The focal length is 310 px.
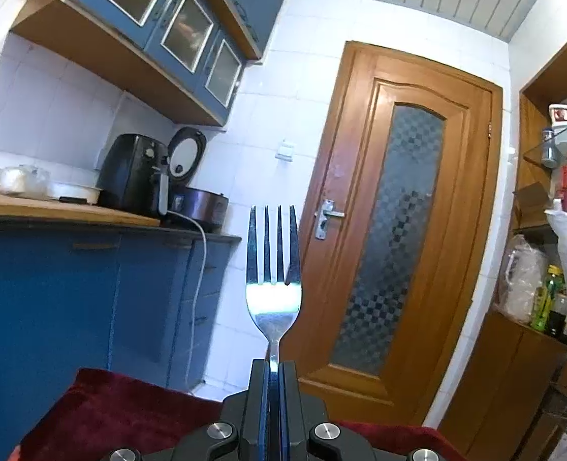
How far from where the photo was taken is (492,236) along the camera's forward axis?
4.067ft

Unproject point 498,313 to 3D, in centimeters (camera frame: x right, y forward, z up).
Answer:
(86.0, 100.3, -28.9)

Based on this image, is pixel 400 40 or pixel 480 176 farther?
pixel 400 40

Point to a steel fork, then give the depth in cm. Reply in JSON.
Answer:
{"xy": [273, 302], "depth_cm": 12.8}

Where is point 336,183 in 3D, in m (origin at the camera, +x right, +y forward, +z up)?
(0.234, 1.392, 0.216)

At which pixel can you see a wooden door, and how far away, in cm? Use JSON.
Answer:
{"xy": [396, 254], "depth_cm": 133.1}

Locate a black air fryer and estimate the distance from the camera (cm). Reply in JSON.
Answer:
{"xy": [131, 178], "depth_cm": 96.0}

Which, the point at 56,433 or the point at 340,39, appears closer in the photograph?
the point at 56,433

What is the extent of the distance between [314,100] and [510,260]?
1138 mm

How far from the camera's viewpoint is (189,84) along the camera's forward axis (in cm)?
112.7

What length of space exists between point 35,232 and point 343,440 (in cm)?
61.1

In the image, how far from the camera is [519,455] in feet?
1.67

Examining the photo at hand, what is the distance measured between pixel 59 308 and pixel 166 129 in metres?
1.20

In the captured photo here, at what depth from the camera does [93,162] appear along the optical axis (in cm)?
109.8

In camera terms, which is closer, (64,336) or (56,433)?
(56,433)

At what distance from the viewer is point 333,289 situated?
1.36m

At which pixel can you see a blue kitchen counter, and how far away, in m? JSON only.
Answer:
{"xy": [30, 295], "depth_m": 0.448}

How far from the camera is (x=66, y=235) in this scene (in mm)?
528

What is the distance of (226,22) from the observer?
46.42 inches

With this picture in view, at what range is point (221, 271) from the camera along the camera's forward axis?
56.53 inches

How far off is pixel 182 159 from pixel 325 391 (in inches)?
50.46
